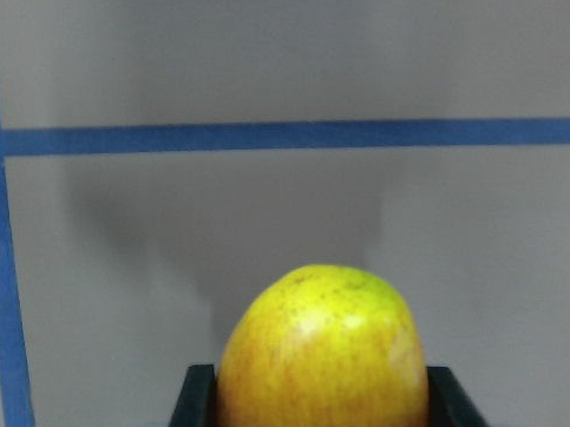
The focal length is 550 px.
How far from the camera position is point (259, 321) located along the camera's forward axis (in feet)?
0.481

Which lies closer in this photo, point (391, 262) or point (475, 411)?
point (475, 411)

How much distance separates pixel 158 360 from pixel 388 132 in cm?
13.5

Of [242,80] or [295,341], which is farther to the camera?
[242,80]

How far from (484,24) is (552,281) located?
11.2 cm

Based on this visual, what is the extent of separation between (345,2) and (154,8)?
0.072 meters

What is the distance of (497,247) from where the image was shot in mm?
235

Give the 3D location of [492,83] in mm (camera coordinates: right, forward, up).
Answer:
(83, 222, 52)

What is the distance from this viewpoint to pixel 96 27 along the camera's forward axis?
20.3 cm

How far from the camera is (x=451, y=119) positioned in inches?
8.78

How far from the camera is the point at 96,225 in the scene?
216 millimetres

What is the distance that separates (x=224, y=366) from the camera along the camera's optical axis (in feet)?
0.489

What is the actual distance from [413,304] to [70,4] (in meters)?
0.182

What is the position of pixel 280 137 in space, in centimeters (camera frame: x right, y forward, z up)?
(-0.2, 21.8, 3.0)

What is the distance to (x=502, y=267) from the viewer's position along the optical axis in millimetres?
237

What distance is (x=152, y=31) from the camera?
20.6 cm

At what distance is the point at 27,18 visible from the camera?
20.0cm

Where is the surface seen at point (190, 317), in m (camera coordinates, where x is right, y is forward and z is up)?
(-0.040, 0.228, -0.044)

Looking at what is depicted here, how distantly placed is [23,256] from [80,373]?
55 mm

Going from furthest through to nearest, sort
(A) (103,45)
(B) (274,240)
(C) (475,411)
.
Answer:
(B) (274,240) > (A) (103,45) > (C) (475,411)

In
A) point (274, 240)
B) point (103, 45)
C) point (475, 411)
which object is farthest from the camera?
point (274, 240)

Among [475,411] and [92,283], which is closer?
[475,411]

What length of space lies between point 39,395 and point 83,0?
0.528ft
